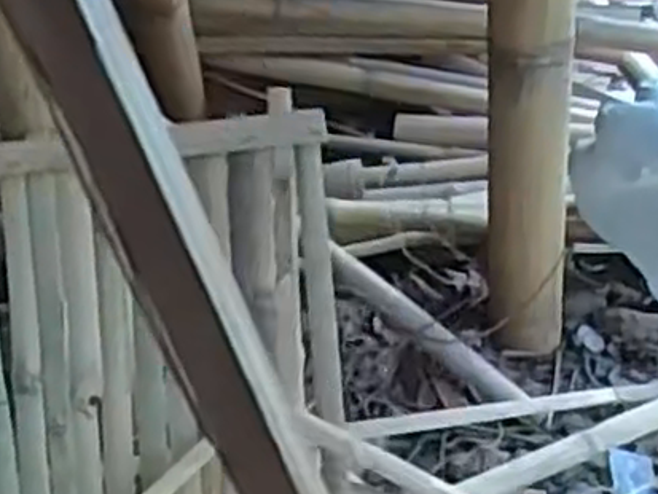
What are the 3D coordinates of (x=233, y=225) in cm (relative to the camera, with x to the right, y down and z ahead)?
(-9.6, -2.1, 113.3)

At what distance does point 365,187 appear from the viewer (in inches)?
63.09

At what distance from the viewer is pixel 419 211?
4.990ft

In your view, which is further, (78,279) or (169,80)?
(169,80)

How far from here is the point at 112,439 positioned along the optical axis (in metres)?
1.135

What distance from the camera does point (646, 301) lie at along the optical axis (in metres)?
1.518

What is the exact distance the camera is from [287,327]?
1.135 m

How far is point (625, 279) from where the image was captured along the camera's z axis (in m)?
1.574

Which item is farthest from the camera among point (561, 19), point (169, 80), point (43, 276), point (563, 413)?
point (169, 80)

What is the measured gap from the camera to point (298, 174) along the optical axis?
1118 mm

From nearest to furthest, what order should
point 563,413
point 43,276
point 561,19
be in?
point 43,276, point 561,19, point 563,413

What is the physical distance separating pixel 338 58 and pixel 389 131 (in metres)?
0.157

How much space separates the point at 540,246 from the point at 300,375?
15.85 inches

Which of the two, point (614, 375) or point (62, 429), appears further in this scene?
point (614, 375)

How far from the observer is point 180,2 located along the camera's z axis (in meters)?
1.649

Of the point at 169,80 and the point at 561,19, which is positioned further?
the point at 169,80

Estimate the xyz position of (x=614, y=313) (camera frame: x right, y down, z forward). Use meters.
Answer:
(0.394, 0.091, 1.519)

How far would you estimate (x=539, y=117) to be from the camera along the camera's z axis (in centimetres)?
130.8

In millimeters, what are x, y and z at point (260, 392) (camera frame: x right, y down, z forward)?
(-12, 26, 196)

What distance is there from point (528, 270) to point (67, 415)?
0.592 meters

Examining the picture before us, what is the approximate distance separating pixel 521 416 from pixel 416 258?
29.7cm

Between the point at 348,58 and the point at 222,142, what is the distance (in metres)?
0.784

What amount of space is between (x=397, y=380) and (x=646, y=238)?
41.0 centimetres
